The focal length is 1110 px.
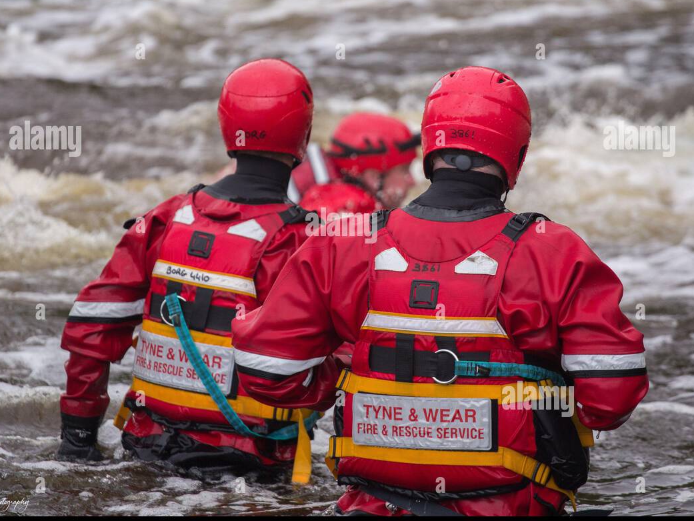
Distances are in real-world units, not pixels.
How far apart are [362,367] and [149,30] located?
14.2 meters

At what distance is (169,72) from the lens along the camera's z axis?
1432 cm

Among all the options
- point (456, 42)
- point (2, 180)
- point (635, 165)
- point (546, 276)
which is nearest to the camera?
point (546, 276)

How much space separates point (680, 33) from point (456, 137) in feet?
46.8

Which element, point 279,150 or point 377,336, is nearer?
point 377,336

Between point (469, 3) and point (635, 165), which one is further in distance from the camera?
point (469, 3)

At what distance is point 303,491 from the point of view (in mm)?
4549

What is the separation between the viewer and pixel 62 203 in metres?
9.56

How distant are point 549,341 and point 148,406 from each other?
74.6 inches

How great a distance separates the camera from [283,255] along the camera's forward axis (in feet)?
14.0

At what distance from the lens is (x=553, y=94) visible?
13780 millimetres

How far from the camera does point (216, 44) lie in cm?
1606

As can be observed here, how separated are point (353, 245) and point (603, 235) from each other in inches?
285

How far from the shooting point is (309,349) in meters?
3.29

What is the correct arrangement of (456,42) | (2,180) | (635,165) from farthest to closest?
(456,42)
(635,165)
(2,180)

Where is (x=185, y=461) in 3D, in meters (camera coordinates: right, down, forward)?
(-0.63, 0.78, 4.34)

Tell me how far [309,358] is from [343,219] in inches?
17.3

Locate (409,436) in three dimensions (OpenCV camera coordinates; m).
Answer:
(0.18, 0.51, 3.23)

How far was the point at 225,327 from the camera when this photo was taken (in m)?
4.24

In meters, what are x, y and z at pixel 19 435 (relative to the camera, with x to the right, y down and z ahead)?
(-1.53, 0.82, 5.19)

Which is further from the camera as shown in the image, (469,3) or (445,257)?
(469,3)

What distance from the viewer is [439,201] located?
10.8 feet
